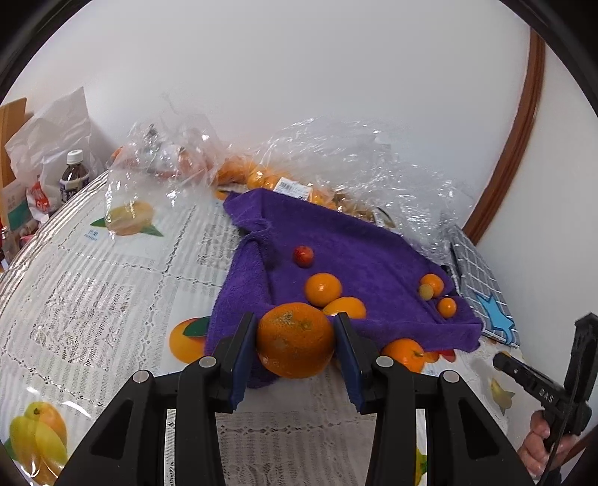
For my depth test, please say which of the tiny red fruit near column 303, row 256 and the greenish round fruit near column 425, row 291 is the farther object.
Answer: greenish round fruit
How far would I have to move to get from the tiny red fruit near column 303, row 256 to the purple towel near column 336, row 247 in a straight line? Measure in cm. Digits only.
Answer: 9.4
How much distance separates the camera from the purple towel near column 336, row 247? Measure in cm. Digits only.
Answer: 32.3
